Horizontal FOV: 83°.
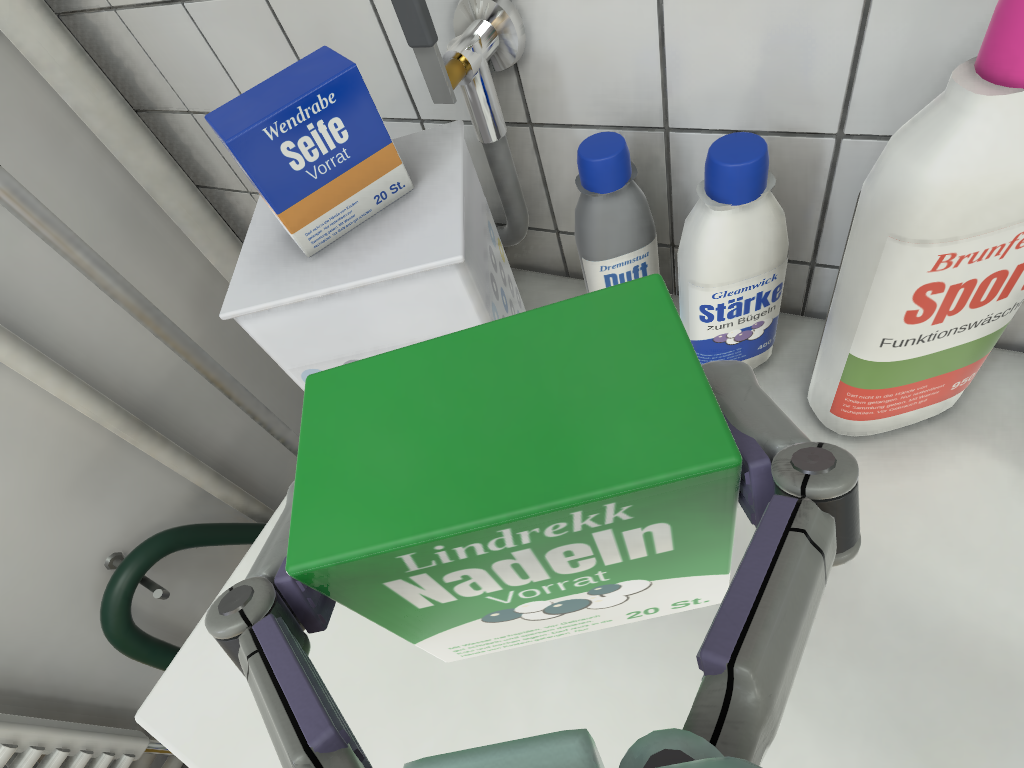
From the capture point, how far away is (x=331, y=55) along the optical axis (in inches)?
12.56

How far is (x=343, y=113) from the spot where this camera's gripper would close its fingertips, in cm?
26.5

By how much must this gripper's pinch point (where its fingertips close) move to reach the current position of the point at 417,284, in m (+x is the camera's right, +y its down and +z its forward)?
(-0.056, -0.074, 0.206)

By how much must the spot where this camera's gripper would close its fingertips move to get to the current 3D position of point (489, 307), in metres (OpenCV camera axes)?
(-0.016, -0.066, 0.245)

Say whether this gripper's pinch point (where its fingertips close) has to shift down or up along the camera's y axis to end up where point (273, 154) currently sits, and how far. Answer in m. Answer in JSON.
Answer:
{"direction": "up", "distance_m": 0.138}

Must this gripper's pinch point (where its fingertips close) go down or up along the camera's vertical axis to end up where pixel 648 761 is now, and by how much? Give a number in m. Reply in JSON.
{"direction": "down", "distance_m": 0.021}

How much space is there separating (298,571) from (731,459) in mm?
74

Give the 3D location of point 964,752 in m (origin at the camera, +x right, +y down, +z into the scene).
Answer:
(0.244, 0.198, 0.311)

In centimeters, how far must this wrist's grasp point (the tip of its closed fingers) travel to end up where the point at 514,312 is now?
35.3

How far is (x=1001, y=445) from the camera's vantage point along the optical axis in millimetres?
395

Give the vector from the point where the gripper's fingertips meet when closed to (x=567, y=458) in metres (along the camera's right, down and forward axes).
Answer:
(0.008, -0.004, -0.031)

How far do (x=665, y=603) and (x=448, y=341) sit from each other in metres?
0.085

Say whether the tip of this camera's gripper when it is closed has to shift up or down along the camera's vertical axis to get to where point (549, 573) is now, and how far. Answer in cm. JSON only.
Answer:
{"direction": "down", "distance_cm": 2.2}

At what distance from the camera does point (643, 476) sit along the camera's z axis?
9.2cm

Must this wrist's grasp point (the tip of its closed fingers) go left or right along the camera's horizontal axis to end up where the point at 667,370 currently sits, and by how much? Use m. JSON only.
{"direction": "right", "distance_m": 0.026}

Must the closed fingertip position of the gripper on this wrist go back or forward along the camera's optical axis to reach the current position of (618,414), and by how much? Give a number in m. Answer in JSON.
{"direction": "back", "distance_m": 0.029}

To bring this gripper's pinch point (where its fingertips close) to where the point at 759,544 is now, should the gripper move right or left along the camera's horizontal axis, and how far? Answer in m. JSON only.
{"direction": "right", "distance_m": 0.033}

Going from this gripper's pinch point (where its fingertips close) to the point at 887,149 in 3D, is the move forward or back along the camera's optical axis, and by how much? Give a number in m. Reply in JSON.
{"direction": "forward", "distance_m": 0.146}

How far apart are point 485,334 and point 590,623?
82mm

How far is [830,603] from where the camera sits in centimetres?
36.7
